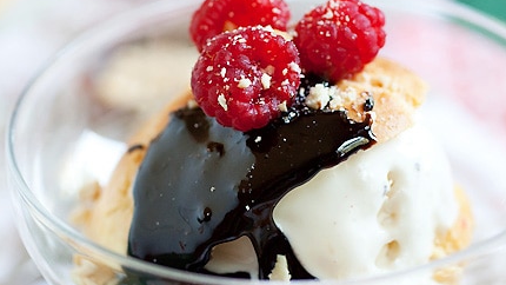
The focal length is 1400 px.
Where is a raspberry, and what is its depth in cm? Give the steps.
Position in the image: (246, 77)
Edge pixels: (199, 104), (295, 47)
Apparent size = sqrt((295 - 199)^2 + (104 - 47)^2) = 112 px
Physical size: about 2.0 cm
Distance = focal length * physical size / apparent size = 1400 * 2.0 / 112 = 25.0 cm
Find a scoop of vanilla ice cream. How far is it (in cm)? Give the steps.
Position in the image: (372, 209)
Edge pixels: (294, 249), (450, 168)
Apparent size = sqrt((450 - 294)^2 + (249 - 168)^2) = 176 px
Physical size: about 3.2 cm
Distance = focal length * physical size / apparent size = 1400 * 3.2 / 176 = 25.5 cm
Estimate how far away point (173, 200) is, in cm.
25.9
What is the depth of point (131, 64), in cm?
34.3
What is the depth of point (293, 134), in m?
0.252
